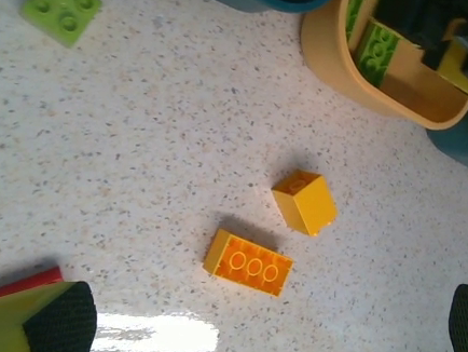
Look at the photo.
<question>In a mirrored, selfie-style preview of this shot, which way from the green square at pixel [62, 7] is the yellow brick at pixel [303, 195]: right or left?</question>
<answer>left</answer>
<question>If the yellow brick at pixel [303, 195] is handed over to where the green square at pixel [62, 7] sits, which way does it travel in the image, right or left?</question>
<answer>left</answer>
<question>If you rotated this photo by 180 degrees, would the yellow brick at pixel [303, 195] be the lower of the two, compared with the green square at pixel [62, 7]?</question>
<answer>no</answer>
